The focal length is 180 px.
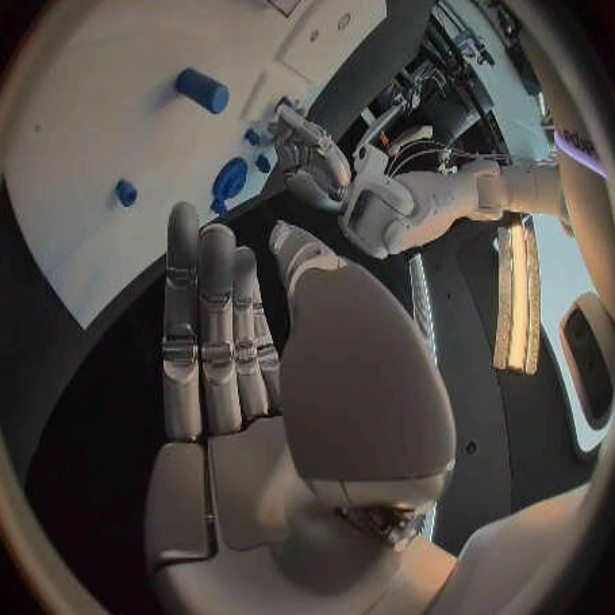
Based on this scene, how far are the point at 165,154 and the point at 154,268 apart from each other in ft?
0.564

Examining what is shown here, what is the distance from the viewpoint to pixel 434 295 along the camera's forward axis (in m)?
1.895

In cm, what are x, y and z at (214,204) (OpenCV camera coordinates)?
(-14.5, -13.0, 24.6)

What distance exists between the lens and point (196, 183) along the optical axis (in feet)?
0.586

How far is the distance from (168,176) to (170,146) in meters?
0.031

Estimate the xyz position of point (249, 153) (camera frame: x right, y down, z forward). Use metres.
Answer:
(-0.087, -0.190, 0.233)

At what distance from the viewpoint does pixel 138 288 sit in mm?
205

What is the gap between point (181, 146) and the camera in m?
0.117

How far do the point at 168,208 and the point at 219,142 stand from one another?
86 millimetres

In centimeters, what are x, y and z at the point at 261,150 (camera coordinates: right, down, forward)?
(-7.5, -20.9, 25.5)

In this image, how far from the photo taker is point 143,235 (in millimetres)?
148

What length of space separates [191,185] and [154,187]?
0.058 metres

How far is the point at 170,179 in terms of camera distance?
0.443 feet

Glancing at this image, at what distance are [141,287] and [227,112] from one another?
0.235 meters

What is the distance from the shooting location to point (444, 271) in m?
1.940

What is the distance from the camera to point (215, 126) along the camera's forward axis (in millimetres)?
136

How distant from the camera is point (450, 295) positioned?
5.632 ft
